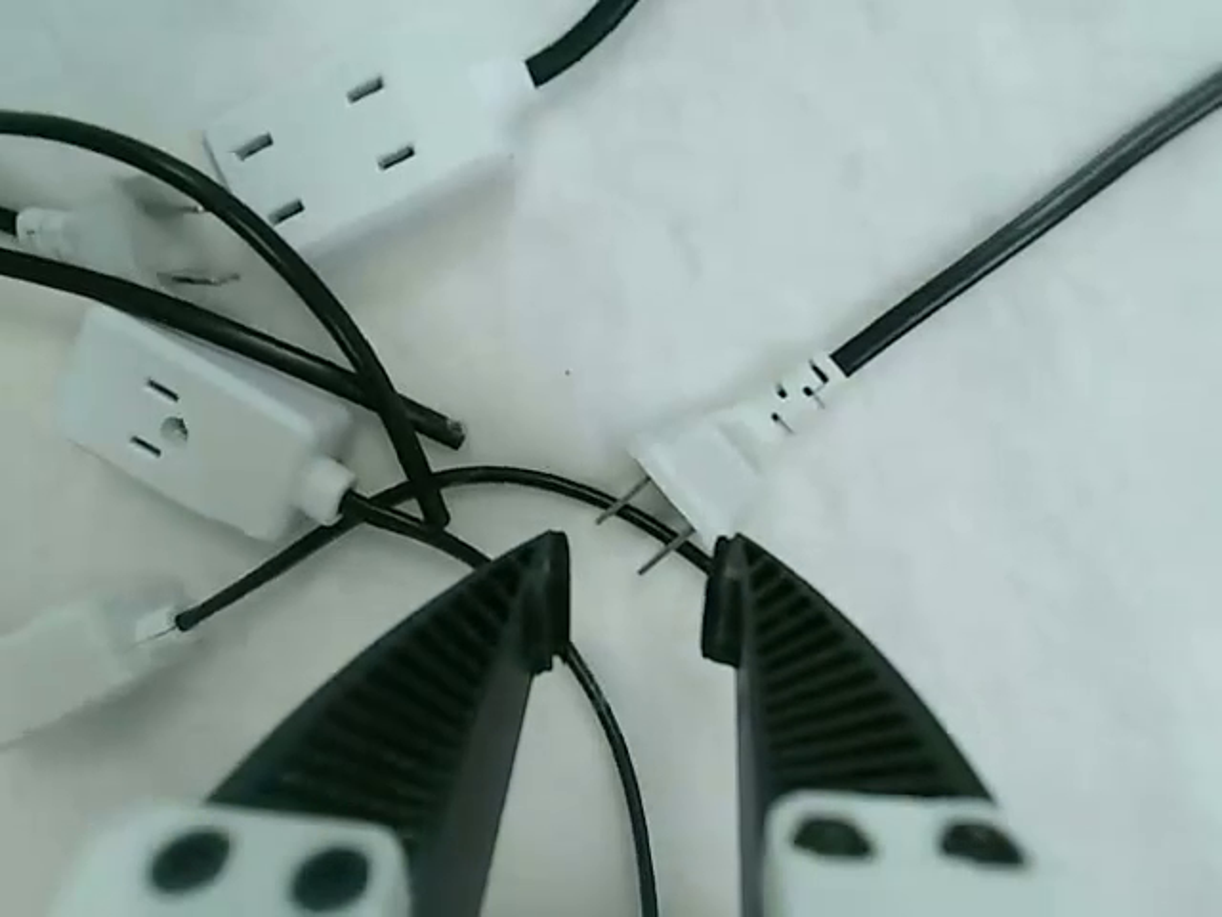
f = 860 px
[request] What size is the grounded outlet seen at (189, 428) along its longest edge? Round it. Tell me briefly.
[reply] Best guess, 2 inches.
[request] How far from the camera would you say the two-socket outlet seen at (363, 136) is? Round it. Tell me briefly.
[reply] Close to 6 inches.
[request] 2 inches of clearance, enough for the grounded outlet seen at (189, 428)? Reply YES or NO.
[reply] YES
